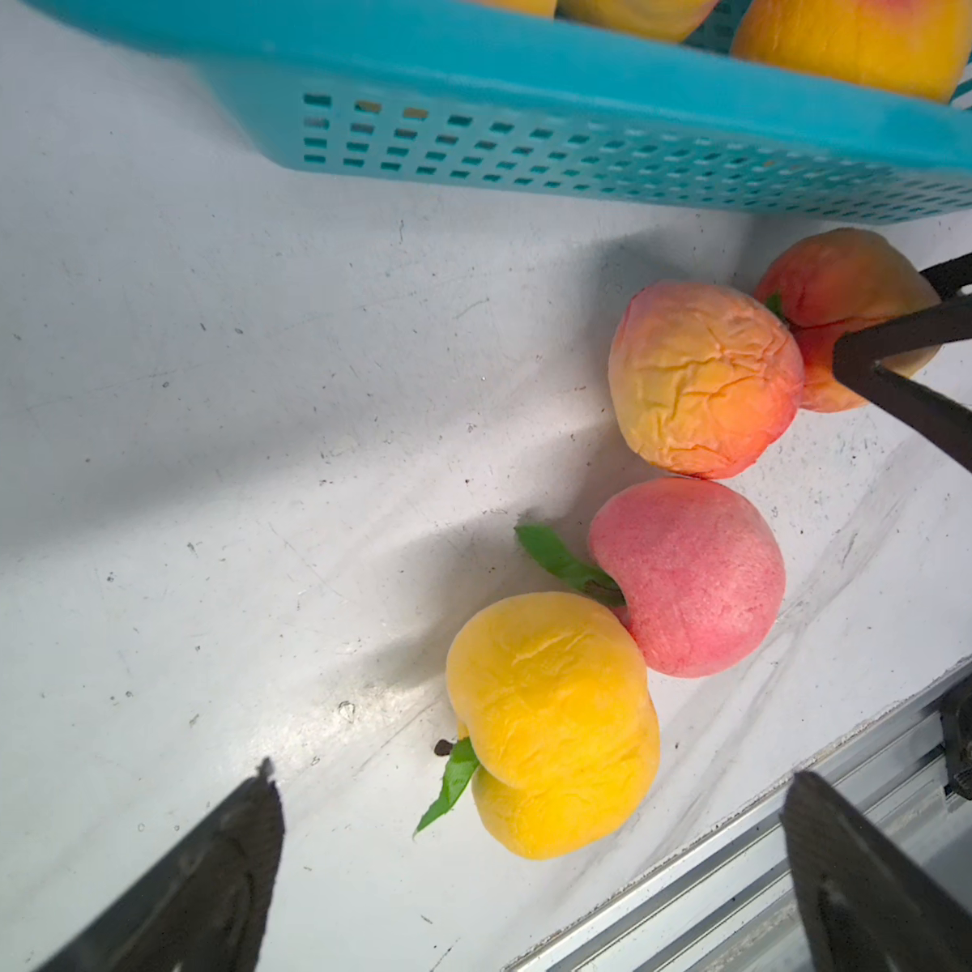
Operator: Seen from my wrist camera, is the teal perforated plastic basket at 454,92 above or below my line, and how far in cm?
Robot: 10.3 cm up
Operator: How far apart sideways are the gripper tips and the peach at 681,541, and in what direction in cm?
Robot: 5.6 cm to the right
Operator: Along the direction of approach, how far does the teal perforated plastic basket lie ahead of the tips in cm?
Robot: Around 5.4 cm
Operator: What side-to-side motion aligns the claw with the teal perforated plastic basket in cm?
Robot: 1.1 cm to the left
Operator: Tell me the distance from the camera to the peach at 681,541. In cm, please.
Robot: Around 18.2 cm
